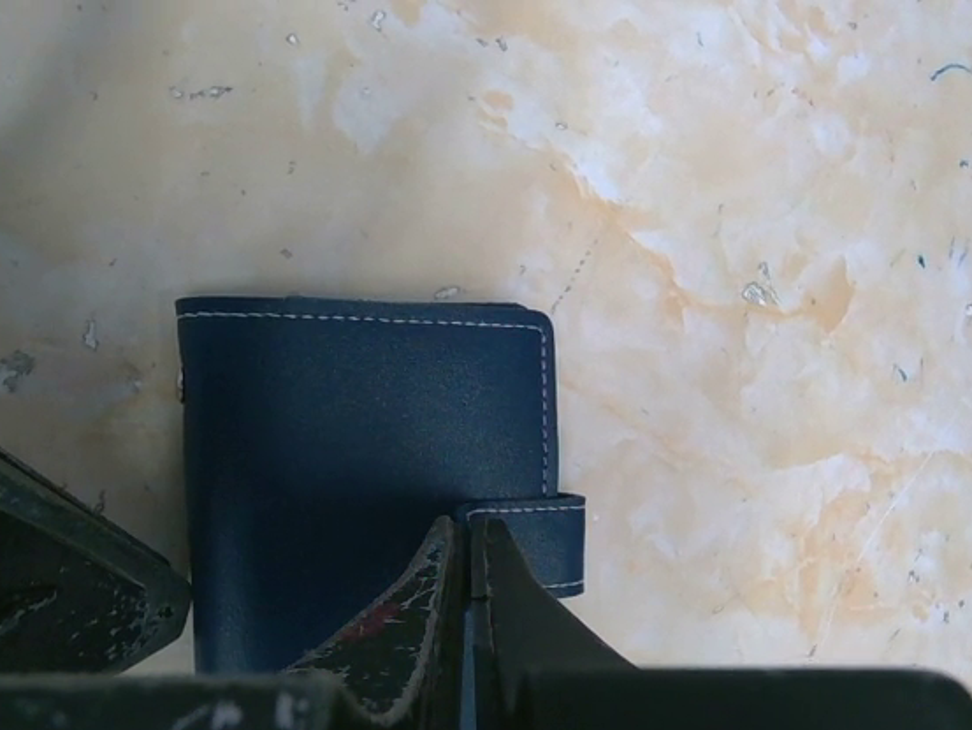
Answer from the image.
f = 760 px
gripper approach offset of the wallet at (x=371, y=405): 0.019 metres
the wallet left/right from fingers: left: 0.020 metres
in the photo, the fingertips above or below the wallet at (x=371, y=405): below
